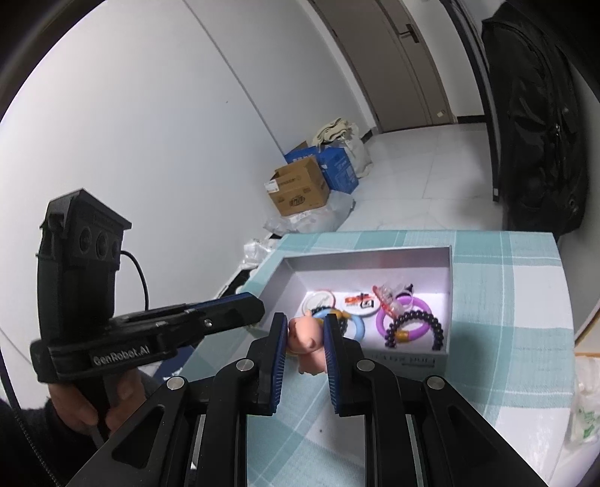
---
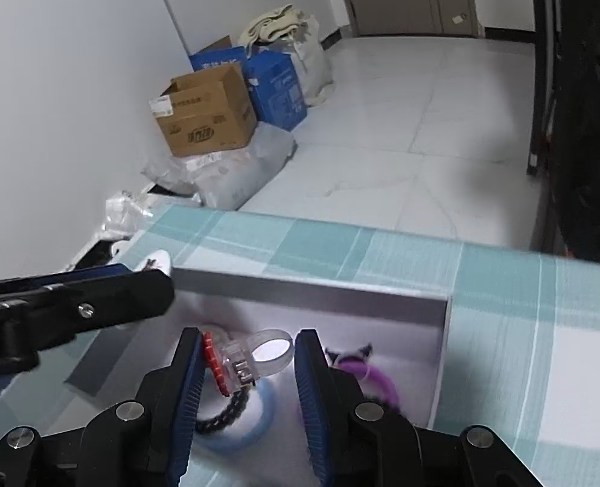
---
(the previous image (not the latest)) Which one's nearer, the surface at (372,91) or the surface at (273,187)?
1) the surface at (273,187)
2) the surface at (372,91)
1
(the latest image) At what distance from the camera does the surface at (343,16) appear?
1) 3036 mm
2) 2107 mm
2
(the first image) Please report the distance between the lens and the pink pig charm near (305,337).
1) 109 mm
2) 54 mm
1
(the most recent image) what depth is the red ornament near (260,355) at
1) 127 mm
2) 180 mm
1
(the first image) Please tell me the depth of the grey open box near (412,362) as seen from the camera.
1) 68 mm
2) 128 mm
2
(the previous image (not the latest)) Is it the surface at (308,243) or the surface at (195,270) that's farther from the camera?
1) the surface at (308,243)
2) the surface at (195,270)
2
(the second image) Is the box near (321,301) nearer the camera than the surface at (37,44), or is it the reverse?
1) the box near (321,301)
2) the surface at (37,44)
1
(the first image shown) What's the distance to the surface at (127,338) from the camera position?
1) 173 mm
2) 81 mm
2
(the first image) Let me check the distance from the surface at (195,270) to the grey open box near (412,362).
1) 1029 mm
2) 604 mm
1
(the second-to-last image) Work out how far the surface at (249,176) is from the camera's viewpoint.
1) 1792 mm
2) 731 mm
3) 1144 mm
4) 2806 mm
3
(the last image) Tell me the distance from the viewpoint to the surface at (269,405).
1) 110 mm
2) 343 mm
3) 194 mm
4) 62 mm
3
